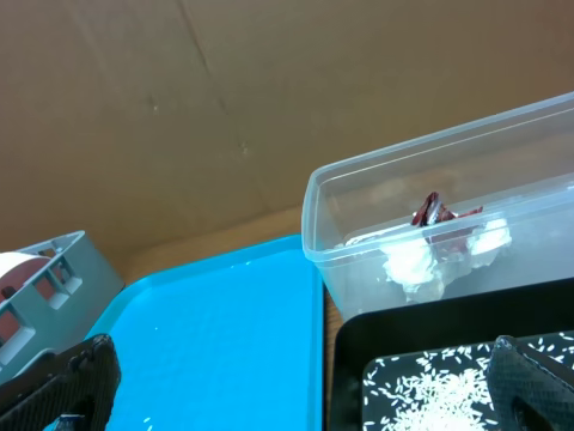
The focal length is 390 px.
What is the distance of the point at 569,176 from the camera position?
0.416m

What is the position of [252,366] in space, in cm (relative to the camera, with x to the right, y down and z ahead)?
(-3.1, 13.8, 35.6)

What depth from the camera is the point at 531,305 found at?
0.271 meters

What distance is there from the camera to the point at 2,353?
419 millimetres

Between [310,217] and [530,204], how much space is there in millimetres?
174

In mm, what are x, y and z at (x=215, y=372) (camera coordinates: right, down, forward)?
(-67, 148, 367)

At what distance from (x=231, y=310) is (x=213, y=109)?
302 mm

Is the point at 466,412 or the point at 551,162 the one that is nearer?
the point at 466,412

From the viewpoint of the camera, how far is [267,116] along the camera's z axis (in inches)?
22.80

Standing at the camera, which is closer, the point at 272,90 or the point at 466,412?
the point at 466,412

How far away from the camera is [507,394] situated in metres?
0.085

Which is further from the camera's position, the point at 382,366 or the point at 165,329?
the point at 165,329

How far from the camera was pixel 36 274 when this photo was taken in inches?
18.97

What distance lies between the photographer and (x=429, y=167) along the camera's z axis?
435mm

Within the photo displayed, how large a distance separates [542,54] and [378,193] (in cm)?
30.5

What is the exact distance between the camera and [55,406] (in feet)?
0.243

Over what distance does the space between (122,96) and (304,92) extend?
27.2cm

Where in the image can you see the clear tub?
(319,205)
